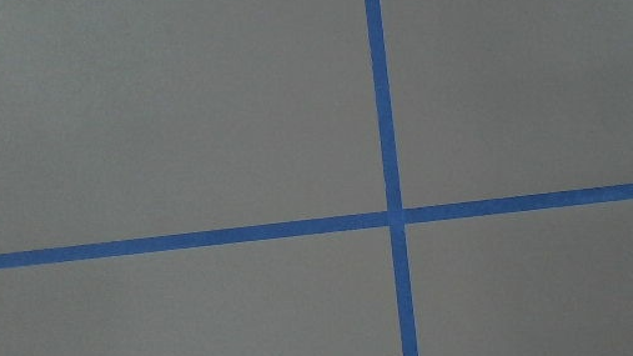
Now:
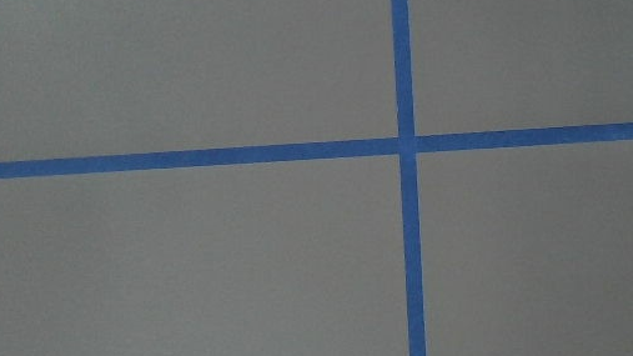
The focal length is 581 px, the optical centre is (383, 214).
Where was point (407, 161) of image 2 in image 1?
[397, 232]
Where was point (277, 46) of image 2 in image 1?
[272, 134]
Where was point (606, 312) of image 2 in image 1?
out of view
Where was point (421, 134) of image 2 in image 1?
[408, 207]
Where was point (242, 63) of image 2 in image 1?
[241, 150]
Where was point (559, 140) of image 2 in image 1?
[534, 206]
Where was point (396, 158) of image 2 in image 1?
[386, 229]
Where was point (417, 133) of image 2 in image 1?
[404, 206]
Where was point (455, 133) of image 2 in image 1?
[438, 204]
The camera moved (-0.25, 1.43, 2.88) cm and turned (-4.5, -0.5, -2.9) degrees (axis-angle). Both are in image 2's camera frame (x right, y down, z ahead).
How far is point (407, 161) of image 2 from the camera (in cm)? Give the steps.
Same point in image 1: (397, 232)
Lens distortion: small
Corrected for the turn = (397, 232) rotated by (4.5, 0.5, 2.9) degrees = (402, 187)
Parallax in y = 187 - 161 = 26 px
Pixels from centre = 187 - 214 = -27 px
Depth = (focal length * move down - pixels from centre * move ahead) / parallax = (581 * 1.43 - (-27) * 2.88) / 26 = (830.83 - (-77.76)) / 26 = 908.59 / 26 = 34.9 cm
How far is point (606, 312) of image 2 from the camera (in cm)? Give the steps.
Same point in image 1: out of view, so can't triangulate
Estimated depth ≈ 34.5 cm
